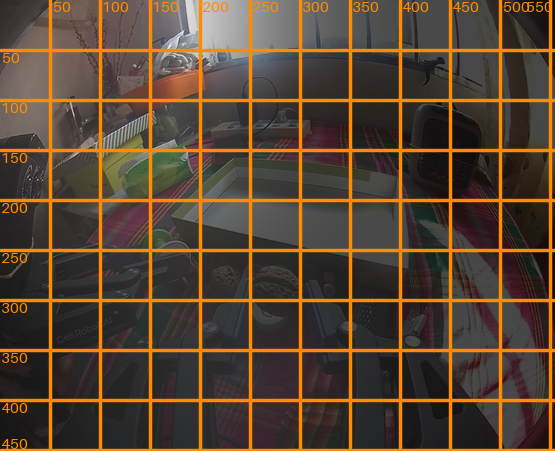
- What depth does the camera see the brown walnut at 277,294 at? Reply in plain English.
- From the viewpoint of this photo, the brown walnut at 277,294 is 10.6 cm away.
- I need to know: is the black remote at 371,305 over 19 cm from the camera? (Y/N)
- N
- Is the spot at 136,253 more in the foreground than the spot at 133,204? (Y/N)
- Y
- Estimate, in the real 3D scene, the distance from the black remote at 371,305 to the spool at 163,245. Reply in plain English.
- Straight-line distance, the black remote at 371,305 to the spool at 163,245: 16.1 cm.
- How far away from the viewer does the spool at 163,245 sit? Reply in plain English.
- The depth of the spool at 163,245 is 14.2 cm.
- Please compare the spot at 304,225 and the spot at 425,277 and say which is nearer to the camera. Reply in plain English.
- Looking at the spot at 304,225 and the spot at 425,277, the camera sits closer to the spot at 425,277.
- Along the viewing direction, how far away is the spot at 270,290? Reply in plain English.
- The depth of the spot at 270,290 is 10.6 cm.
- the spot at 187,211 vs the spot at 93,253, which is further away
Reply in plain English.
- Between the spot at 187,211 and the spot at 93,253, the one lying at greater depth is the spot at 187,211.
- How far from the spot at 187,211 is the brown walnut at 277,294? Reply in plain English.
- The vector from the brown walnut at 277,294 to the spot at 187,211 has a length of 18.5 cm.
